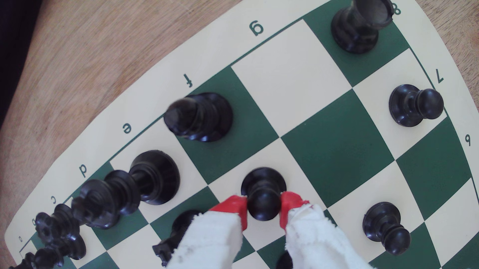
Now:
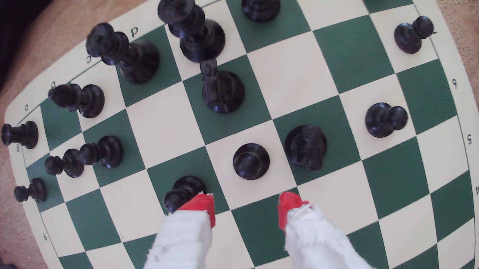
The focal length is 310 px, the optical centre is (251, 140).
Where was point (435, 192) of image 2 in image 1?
[447, 263]
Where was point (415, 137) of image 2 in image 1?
[422, 224]
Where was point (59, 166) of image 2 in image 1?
out of view
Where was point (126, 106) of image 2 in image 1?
[106, 249]
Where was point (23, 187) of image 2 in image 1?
out of view
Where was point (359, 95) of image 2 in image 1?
[353, 202]
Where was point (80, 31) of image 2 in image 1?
[33, 166]
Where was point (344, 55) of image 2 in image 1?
[329, 158]
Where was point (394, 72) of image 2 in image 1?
[394, 160]
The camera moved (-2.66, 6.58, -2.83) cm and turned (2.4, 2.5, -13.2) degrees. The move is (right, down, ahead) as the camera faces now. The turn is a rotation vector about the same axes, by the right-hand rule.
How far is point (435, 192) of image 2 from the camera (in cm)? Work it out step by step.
Same point in image 1: (447, 263)
Lens distortion: too large to triangulate
Depth by eye ≈ 15.3 cm
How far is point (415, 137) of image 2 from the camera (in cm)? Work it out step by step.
Same point in image 1: (422, 224)
Lens distortion: too large to triangulate
Depth by eye ≈ 15.4 cm
